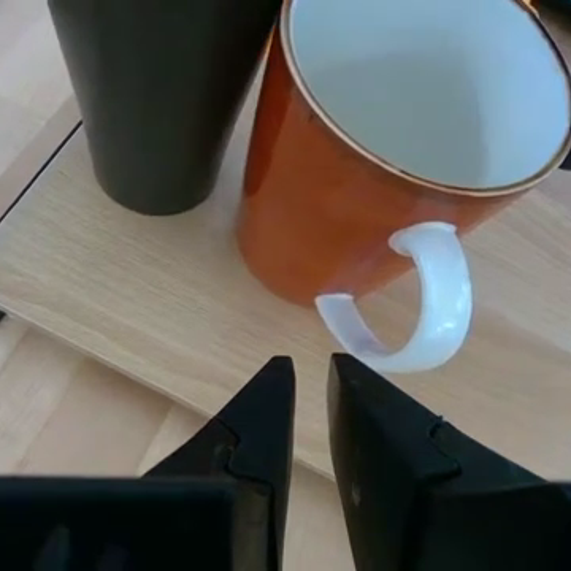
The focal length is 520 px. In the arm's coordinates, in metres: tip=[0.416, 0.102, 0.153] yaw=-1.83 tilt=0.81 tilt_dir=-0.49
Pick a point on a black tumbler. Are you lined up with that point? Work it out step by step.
Black tumbler: pixel (157, 95)
Where the gripper would land if it went straight down: (213, 463)
Offset right in the picture ≈ -0.039 m
Offset up in the picture ≈ 0.095 m
Picture right, in the arm's axes = (cos(yaw), sin(yaw)) = (cos(-1.83), sin(-1.83)) = (-0.256, -0.967)
Picture up, in the arm's axes = (-sin(yaw), cos(yaw)) = (0.967, -0.256)
Move = offset right × picture right + offset up × picture up = -0.039 × (-0.256, -0.967) + 0.095 × (0.967, -0.256) = (0.102, 0.013) m
New position = tip + move = (0.416, 0.102) + (0.102, 0.013) = (0.518, 0.115) m
Distance to move = √(0.102² + 0.013²) = 0.103 m
Lined up (within 0.02 m)? 0.103 ≥ 0.02, so no
